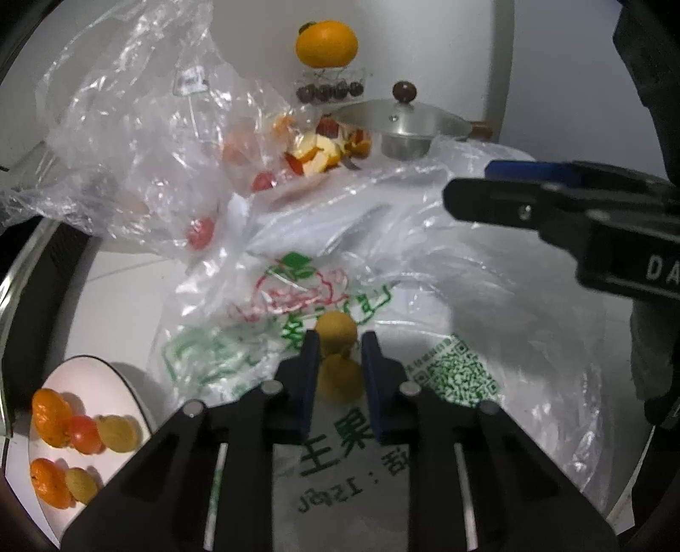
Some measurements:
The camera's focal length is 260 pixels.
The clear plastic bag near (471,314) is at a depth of 0.156 m.
